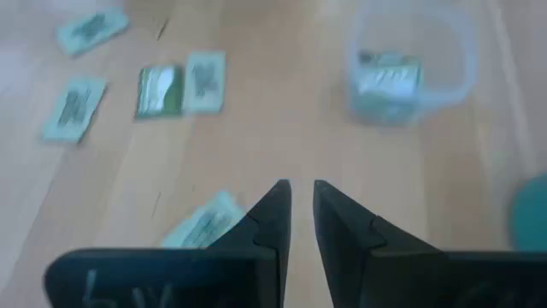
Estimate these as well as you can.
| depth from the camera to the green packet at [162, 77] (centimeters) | 23.9 |
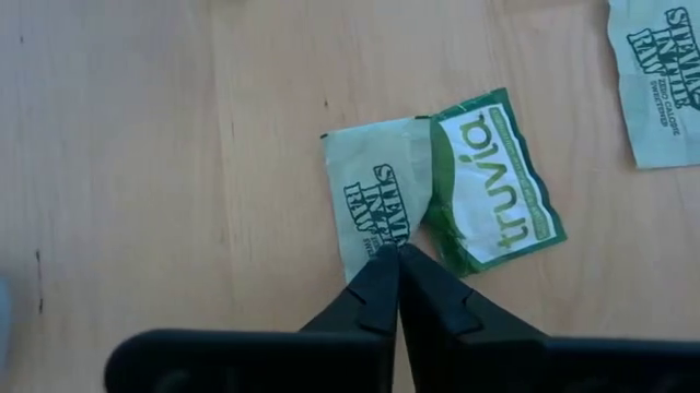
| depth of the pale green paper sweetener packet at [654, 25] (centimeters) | 10.3 |
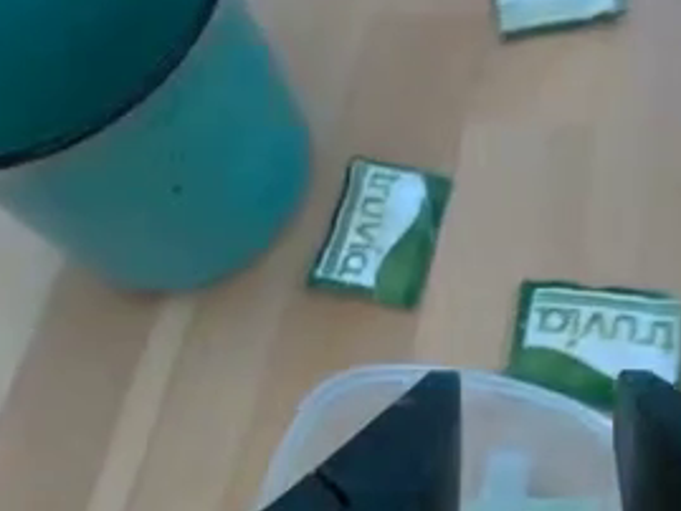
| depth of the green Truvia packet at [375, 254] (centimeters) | 27.6 |
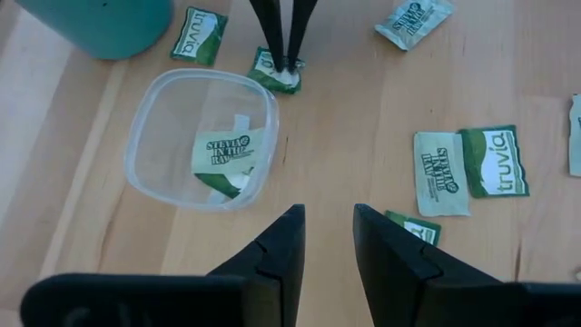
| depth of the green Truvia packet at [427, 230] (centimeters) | 19.5 |
